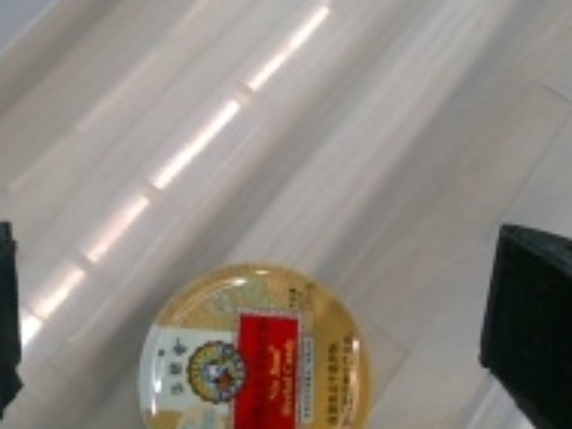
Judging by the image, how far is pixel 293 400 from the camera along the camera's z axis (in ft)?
0.644

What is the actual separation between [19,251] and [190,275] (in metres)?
0.062

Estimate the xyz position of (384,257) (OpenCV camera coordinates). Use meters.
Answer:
(0.034, 0.015, 0.244)

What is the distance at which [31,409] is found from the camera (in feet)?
0.684

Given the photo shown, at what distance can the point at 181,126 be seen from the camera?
0.252 m

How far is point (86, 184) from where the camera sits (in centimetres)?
23.8

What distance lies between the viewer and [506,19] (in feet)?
0.946

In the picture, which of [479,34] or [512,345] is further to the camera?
[479,34]

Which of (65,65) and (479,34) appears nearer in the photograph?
(65,65)

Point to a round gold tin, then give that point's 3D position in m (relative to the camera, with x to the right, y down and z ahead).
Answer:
(254, 378), at (-0.010, 0.049, 0.197)

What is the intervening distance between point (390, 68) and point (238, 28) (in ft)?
0.207

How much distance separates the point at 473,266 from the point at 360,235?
4.1cm

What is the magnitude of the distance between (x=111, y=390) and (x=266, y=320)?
0.059 meters

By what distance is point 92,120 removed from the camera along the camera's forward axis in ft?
0.813

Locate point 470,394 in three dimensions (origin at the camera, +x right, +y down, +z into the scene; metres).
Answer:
(0.061, 0.060, 0.231)

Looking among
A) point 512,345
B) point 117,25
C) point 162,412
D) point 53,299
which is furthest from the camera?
point 117,25

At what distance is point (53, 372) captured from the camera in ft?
0.701

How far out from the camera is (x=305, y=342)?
202 mm
